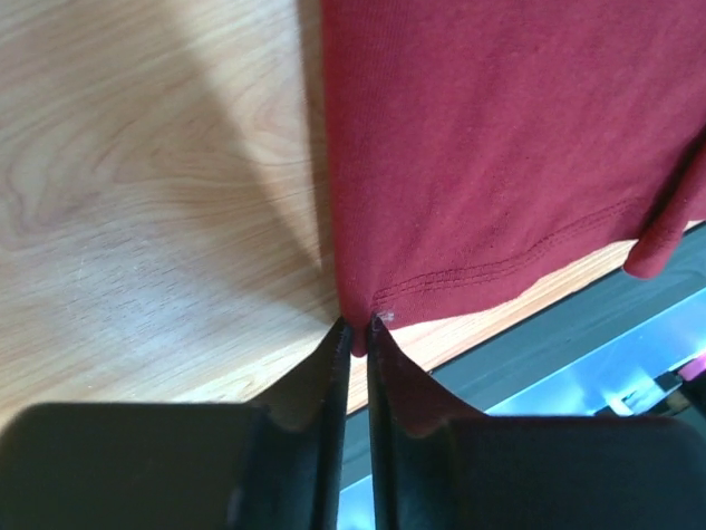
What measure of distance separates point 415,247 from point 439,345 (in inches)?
3.33

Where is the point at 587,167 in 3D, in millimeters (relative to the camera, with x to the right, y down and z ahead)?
(75, -31, 136)

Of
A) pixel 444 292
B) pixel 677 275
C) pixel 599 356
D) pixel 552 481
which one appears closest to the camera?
pixel 552 481

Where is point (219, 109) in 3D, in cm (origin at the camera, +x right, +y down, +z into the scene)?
(-2.3, -2.7, 7.6)

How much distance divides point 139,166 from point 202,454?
6.2cm

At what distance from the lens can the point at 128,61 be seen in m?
0.06

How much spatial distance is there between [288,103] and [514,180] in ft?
0.24

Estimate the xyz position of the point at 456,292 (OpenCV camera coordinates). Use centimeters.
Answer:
(3.9, 1.0, 16.3)

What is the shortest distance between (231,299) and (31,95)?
6.3cm

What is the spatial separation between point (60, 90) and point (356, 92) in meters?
0.05

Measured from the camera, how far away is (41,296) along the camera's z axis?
8.9 cm

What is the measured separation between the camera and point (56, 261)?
0.08 meters

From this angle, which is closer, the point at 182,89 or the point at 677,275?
the point at 182,89

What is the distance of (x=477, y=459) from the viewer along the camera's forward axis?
0.03m

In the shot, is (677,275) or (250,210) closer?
(250,210)

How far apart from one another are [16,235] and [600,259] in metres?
0.22

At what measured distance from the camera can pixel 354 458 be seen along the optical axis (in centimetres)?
26.2

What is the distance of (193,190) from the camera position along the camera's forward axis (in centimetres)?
8.5

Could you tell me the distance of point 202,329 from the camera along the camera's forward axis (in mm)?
119

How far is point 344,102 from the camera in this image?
0.08 meters

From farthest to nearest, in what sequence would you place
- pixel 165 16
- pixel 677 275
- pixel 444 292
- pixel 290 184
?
pixel 677 275 → pixel 444 292 → pixel 290 184 → pixel 165 16

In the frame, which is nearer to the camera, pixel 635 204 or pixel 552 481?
pixel 552 481

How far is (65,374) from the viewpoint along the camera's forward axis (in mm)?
109
